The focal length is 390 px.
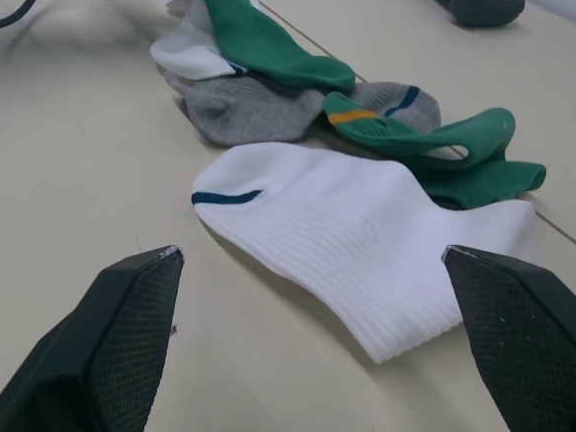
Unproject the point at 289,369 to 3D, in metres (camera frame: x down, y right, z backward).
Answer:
(0.063, 0.001, -0.160)

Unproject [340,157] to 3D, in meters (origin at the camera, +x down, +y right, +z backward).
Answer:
(-0.034, 0.031, -0.232)

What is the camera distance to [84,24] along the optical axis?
337mm

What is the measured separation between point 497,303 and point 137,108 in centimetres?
25.6

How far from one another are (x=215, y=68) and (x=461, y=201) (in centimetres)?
19.9

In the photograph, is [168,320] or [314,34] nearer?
[168,320]

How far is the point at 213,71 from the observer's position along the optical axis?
0.29 m

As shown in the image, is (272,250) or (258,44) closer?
(272,250)

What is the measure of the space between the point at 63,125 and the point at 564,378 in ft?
0.90

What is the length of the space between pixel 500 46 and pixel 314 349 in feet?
1.50

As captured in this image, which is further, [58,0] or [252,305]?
[58,0]

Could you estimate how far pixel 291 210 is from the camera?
0.676 ft

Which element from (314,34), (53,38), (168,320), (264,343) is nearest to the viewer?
(168,320)

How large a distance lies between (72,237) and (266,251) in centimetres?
9.5

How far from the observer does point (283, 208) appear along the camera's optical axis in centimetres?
21.0

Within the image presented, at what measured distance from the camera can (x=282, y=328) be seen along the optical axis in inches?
6.77

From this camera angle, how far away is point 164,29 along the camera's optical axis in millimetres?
353

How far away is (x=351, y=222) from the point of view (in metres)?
0.19

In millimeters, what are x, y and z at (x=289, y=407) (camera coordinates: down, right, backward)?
(74, 1, -149)

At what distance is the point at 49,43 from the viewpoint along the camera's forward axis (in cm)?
30.8

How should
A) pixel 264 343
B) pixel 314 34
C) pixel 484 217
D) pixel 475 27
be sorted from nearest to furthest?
pixel 264 343 < pixel 484 217 < pixel 314 34 < pixel 475 27

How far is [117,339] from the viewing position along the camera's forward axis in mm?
64

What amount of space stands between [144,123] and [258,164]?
0.09 meters
